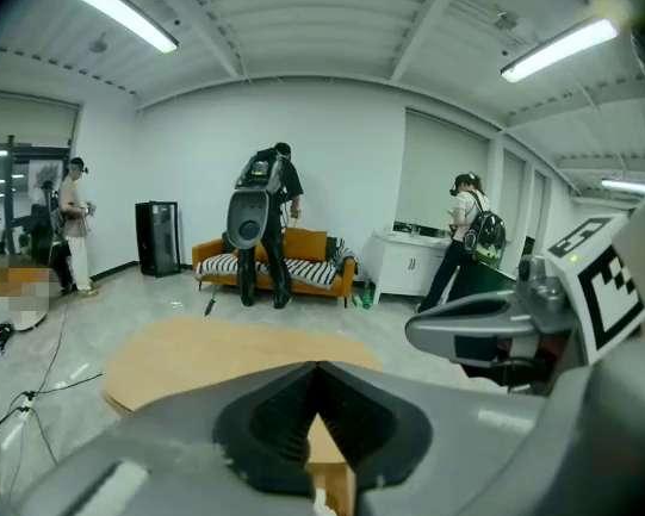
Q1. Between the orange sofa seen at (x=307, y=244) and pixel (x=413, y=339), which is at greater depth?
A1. orange sofa seen at (x=307, y=244)

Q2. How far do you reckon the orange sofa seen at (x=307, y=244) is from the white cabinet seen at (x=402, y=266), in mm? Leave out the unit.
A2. 1066

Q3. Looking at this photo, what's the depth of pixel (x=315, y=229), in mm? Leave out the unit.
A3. 2212

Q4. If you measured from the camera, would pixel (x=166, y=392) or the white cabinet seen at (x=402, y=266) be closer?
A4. pixel (x=166, y=392)

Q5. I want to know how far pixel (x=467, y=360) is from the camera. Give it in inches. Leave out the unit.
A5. 3.9

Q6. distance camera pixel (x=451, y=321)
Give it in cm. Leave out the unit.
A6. 11.8

